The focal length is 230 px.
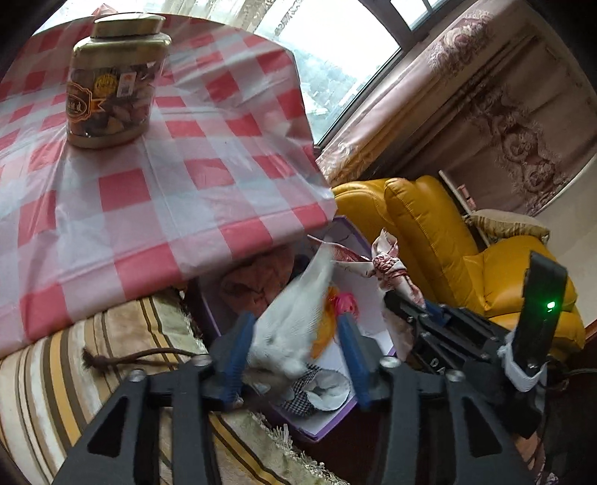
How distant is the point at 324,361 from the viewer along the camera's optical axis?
0.37 meters

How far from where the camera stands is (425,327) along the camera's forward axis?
5.88 inches

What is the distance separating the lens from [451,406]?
0.161 feet

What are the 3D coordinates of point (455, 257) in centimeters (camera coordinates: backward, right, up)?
(-54.2, 46.0, 0.0)

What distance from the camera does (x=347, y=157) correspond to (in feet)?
3.67

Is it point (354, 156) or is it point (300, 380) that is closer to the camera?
point (300, 380)

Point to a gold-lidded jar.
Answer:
(112, 78)

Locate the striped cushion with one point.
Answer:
(56, 376)

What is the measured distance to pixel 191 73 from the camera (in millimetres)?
326

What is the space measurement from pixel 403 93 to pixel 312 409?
117.8 cm

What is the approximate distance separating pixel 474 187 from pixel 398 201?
50.01 inches

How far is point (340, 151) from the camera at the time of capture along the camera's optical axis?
1.12 meters

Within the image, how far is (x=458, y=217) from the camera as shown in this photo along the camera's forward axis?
994 mm

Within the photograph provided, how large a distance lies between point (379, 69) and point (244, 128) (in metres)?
1.29

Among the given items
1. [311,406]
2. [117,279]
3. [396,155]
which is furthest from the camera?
[396,155]

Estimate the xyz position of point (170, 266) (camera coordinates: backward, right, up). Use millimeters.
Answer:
(-182, -109, -8)

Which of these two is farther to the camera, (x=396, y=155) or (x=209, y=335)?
(x=396, y=155)

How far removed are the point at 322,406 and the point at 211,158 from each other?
350 millimetres

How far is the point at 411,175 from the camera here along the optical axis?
1.44 m
